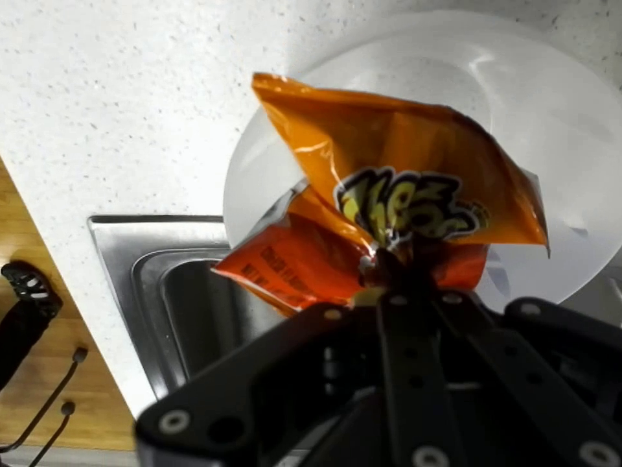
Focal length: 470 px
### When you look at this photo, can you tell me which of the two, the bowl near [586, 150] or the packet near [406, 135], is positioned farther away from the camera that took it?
the bowl

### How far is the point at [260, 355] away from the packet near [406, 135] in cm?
7.3 cm

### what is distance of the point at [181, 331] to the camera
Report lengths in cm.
46.9 cm

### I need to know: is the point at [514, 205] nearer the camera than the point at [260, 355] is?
no

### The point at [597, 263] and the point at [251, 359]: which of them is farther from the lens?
the point at [597, 263]

